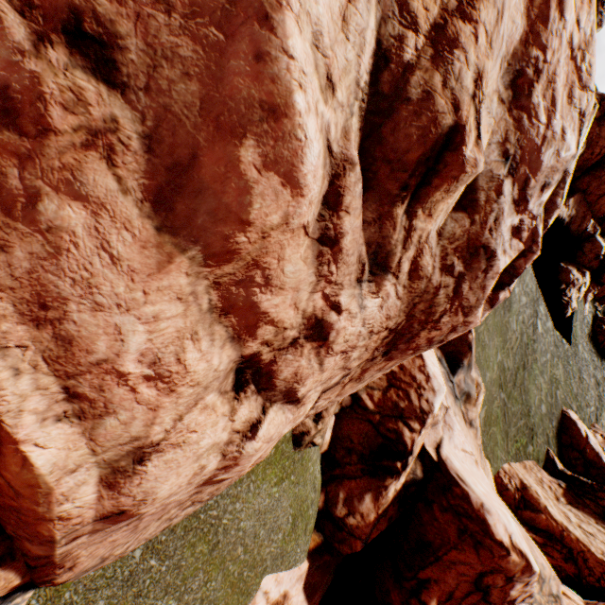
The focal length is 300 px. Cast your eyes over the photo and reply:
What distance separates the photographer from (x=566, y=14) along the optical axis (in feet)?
9.18

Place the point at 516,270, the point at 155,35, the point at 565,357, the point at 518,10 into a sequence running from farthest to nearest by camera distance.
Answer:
1. the point at 565,357
2. the point at 516,270
3. the point at 518,10
4. the point at 155,35

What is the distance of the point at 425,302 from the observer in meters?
3.12

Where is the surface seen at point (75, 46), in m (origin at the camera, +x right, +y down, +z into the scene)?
(-1.02, -1.15, 1.36)

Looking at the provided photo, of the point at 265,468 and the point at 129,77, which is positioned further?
the point at 265,468

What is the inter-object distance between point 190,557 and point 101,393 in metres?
3.78

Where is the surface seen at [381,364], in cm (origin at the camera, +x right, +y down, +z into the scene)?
(100, 78, 382)

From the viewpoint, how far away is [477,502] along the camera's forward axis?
7.36m

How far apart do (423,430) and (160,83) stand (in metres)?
8.44

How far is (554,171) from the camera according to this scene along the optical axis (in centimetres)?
319

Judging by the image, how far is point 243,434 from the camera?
2.57 metres

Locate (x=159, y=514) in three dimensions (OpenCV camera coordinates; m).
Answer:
(-1.51, 2.23, 3.18)

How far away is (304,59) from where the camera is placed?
1.61 meters

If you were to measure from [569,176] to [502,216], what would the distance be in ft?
3.79

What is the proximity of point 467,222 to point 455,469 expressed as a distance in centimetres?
778

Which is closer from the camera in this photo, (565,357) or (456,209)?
(456,209)

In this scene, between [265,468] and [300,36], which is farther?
[265,468]

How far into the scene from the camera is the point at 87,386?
178cm

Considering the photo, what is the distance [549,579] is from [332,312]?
13626mm

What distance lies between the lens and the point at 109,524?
7.50ft

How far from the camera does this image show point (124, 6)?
53.3 inches

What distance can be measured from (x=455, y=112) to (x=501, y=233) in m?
1.49

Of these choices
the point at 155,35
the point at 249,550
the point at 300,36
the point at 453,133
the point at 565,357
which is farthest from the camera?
the point at 565,357
